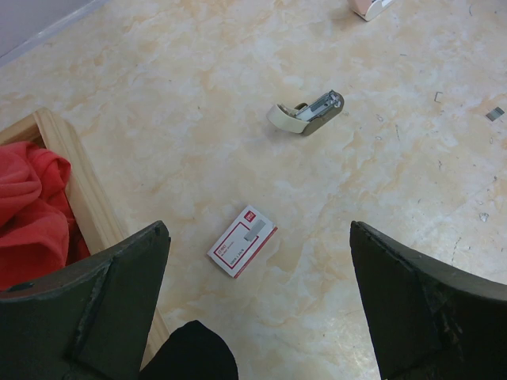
Prompt: Grasp planning: width of the red-and-white box in centimeters? Just the number.
Response: 4.0

Prompt: Work out how long the red-and-white box is. Use centimeters. Just the number.
Response: 6.7

Prompt: Length of the straight line joining the small cream stapler at (303, 119) and the red-and-white box at (247, 235) in centimeters? Just the number.
Response: 14.0

